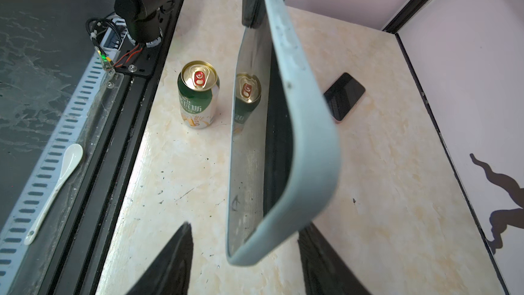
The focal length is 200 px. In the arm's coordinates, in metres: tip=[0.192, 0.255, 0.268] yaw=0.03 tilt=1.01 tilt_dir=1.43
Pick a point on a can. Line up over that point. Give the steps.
Can: pixel (198, 91)
Spot straight below the gripper: (247, 234)
Offset right in the image ≈ -0.037 m
Offset up in the image ≈ 0.177 m
Image right, in the arm's axes = (cos(yaw), sin(yaw)) = (cos(0.03), sin(0.03)) = (1.000, 0.030)
Image up, in the arm's axes = (-sin(yaw), cos(yaw)) = (-0.030, 1.000)
Move = offset right × image right + offset up × image up = -0.037 × (1.000, 0.030) + 0.177 × (-0.030, 1.000) = (-0.042, 0.176) m
Target = tip + move = (0.192, 0.255) + (-0.042, 0.176) = (0.150, 0.431) m
Distance to move = √((-0.042)² + 0.176²) = 0.181 m
Lined up to begin with (within 0.02 m)? 0.181 ≥ 0.02, so no
